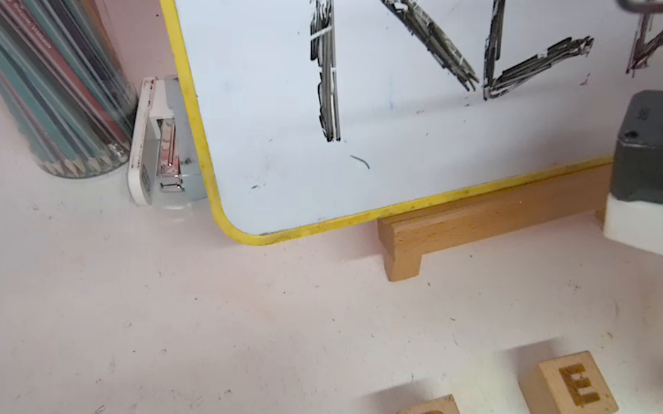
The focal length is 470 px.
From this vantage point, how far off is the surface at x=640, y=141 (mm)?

~165 millimeters

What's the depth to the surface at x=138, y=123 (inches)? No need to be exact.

~13 inches

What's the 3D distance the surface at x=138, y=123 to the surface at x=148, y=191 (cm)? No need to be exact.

~5 centimeters

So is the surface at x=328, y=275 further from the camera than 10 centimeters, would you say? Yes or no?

yes

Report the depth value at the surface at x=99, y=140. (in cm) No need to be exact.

~32 centimeters

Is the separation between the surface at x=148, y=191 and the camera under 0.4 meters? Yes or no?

yes

